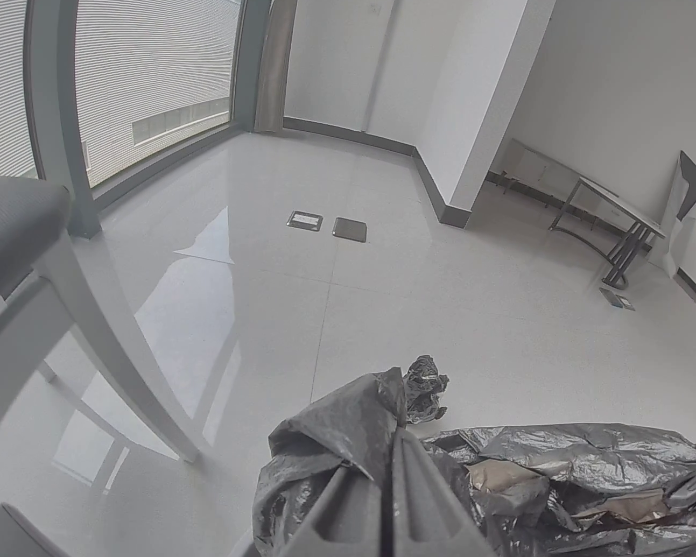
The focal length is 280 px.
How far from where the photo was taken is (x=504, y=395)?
582 mm

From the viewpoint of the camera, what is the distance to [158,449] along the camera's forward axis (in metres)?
0.38

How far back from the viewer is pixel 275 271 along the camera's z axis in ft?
2.58

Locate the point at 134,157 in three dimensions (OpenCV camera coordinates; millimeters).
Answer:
(-953, -532, 1023)

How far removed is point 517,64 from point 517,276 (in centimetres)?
87.5

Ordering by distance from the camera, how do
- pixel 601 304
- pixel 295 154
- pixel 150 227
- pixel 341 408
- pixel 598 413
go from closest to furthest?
pixel 341 408 < pixel 598 413 < pixel 150 227 < pixel 601 304 < pixel 295 154

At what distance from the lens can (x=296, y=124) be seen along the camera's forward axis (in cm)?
211.7

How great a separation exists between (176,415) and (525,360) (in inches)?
33.81

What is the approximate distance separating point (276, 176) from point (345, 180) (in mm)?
359

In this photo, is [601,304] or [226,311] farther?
[601,304]

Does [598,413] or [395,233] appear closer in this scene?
[598,413]

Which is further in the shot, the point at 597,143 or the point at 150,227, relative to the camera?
the point at 597,143

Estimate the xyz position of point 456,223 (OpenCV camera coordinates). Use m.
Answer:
(0.518, -0.271, 1.272)

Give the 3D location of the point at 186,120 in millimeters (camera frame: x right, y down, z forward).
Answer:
(-915, -875, 1333)

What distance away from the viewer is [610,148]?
173.4 centimetres

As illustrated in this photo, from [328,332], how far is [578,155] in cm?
267.2

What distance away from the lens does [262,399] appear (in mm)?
497

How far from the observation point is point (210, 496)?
1.133ft

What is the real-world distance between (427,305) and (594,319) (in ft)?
2.76

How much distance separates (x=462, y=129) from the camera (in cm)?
118.9

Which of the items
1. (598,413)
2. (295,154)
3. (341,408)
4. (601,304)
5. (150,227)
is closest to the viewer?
(341,408)

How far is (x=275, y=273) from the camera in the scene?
778 mm

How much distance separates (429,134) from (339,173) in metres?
0.81
